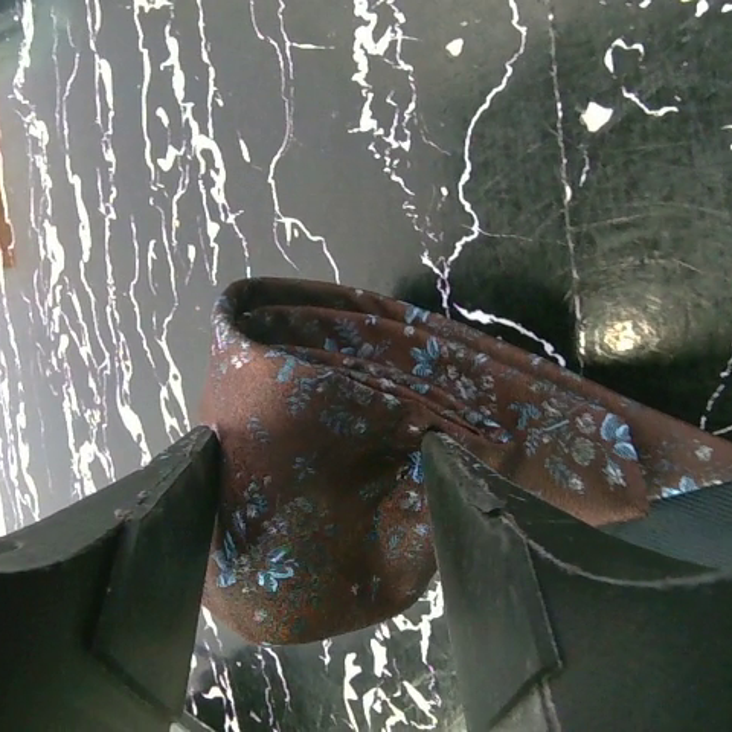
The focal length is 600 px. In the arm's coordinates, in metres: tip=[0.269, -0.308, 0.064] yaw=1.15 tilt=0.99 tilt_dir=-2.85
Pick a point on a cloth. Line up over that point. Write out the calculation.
Cloth: at (333, 377)
Spot straight below the gripper: (325, 448)
Gap right in the picture ≈ 0.014 m
Gap up in the picture ≈ 0.022 m
Picture right, in the arm's axes = (cos(yaw), sin(yaw)) = (cos(1.15), sin(1.15)) = (0.408, 0.913)
Picture up, in the arm's axes = (-sin(yaw), cos(yaw)) = (-0.913, 0.408)
Move = gap right * picture right + gap up * picture up = 0.014 * (0.408, 0.913) + 0.022 * (-0.913, 0.408) = (-0.014, 0.022) m
Target = tip + move = (0.269, -0.308) + (-0.014, 0.022) = (0.255, -0.286) m
Length of the move = sqrt((-0.014)^2 + 0.022^2) = 0.026 m
Lined up already (within 0.02 m)? 0.026 >= 0.02, so no
